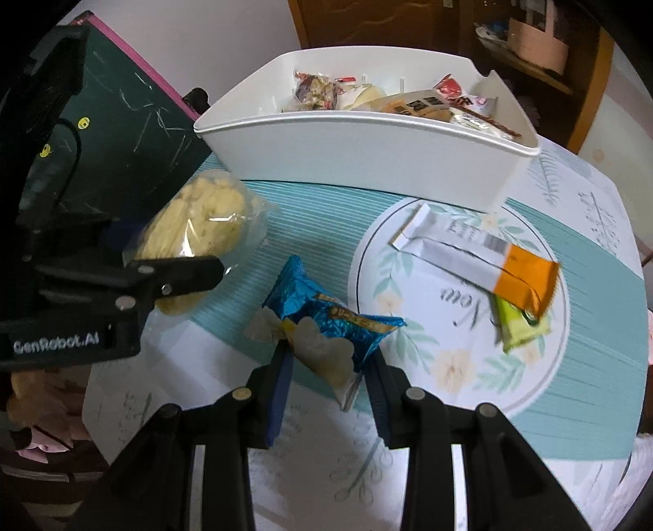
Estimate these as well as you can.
point (172,107) range from camera (centimetres):
38.9
point (374,483) distance from viewpoint (centimetres):
12.5
depth to point (175,285) (centimetres):
9.6
straight-line distance point (387,278) to point (172,107) (centimetres):
60.7
point (387,278) depth estimate (centimetres):
18.4
